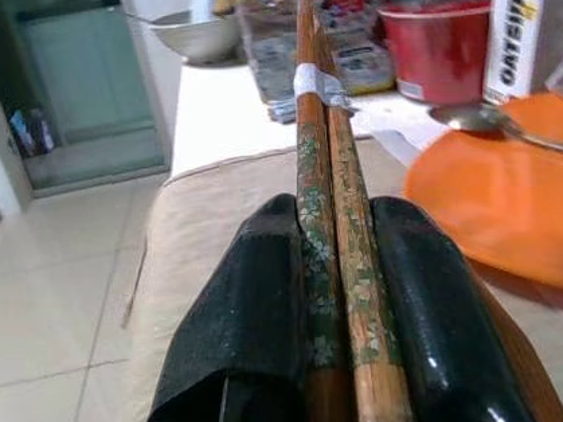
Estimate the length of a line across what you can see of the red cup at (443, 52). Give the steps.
True size ≈ 8.3 cm
Opposite edges: (393, 56), (485, 50)
Size in pixels = √((485 - 393)² + (56 - 50)²) = 92 px
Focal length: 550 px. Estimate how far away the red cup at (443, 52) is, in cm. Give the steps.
Distance = focal length × true size / size in pixels = 550 × 8.3 / 92 = 49.6 cm
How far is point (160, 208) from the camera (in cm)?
39.1
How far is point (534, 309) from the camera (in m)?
0.24
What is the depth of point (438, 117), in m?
0.42
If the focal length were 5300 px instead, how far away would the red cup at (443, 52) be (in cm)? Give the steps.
Distance = focal length × true size / size in pixels = 5300 × 8.3 / 92 = 478.2 cm
